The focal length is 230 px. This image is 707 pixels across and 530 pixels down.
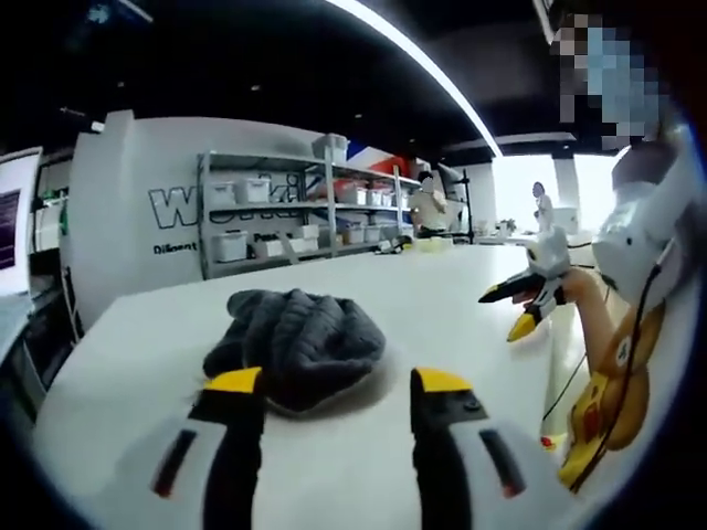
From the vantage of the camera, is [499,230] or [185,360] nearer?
[185,360]

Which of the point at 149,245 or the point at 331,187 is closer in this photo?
the point at 149,245

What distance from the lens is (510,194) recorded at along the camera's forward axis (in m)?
4.645

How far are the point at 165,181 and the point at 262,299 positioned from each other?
2782mm

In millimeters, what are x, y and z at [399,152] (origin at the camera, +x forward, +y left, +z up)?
(4915, -1235, 2582)

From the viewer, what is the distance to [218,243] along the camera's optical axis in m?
2.081

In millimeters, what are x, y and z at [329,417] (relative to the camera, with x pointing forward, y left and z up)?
(198, 17, -158)

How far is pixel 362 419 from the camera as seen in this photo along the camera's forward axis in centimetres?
19.3

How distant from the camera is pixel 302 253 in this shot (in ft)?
8.702

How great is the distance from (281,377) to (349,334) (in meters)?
0.097

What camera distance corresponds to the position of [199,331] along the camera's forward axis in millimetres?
407

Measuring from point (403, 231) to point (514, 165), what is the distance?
387.9cm

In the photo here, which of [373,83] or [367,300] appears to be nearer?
[367,300]

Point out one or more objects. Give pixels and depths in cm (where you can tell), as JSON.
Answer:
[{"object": "dark grey towel", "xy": [293, 342], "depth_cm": 22.7}, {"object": "white table", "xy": [442, 277], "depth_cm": 74.5}, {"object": "cable", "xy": [631, 352]}, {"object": "person", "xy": [424, 204]}]

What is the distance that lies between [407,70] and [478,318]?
324.1cm

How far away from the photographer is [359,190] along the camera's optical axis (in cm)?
336.0

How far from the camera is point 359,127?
3.625 meters

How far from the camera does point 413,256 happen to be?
49.92 inches
